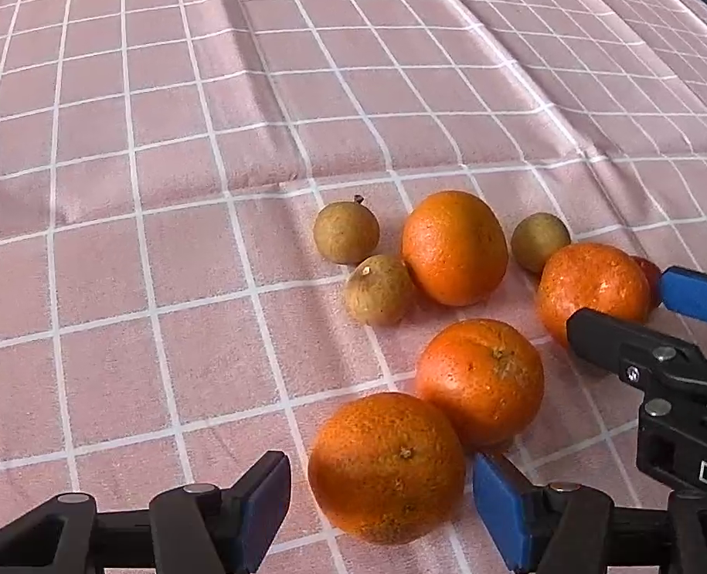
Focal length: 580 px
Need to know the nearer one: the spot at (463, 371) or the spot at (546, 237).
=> The spot at (463, 371)
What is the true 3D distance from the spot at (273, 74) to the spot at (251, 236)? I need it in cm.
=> 11.5 cm
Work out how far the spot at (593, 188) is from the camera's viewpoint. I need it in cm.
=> 28.4 cm
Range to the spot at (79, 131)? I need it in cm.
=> 25.2 cm
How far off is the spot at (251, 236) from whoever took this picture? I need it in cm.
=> 23.1 cm
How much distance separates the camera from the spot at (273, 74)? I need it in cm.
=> 29.7 cm
